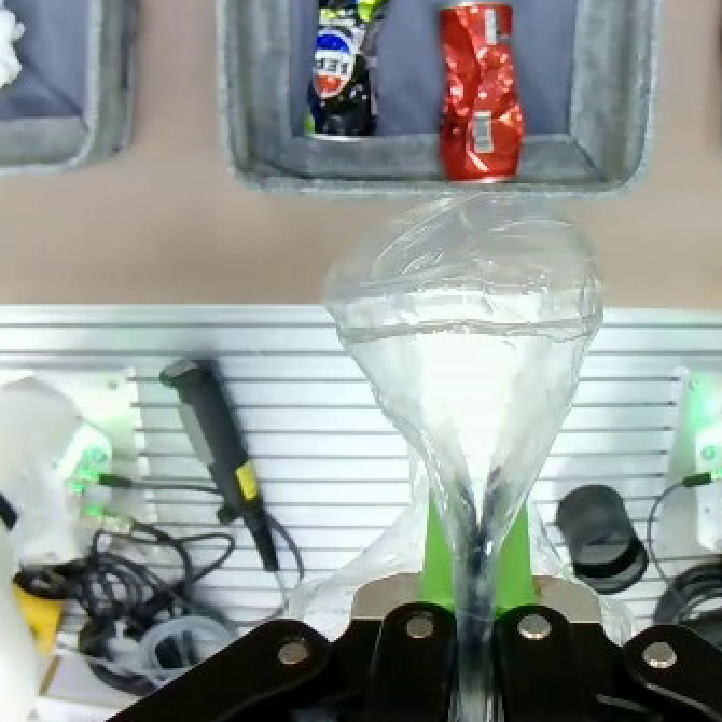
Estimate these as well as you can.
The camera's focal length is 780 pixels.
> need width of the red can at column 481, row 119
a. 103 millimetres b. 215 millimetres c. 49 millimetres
c
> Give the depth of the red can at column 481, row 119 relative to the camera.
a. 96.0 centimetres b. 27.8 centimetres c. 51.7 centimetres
c
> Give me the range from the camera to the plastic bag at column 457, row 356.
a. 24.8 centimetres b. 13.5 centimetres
b
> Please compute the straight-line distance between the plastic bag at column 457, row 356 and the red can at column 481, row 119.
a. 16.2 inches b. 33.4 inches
a
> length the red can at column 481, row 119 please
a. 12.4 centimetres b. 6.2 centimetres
a
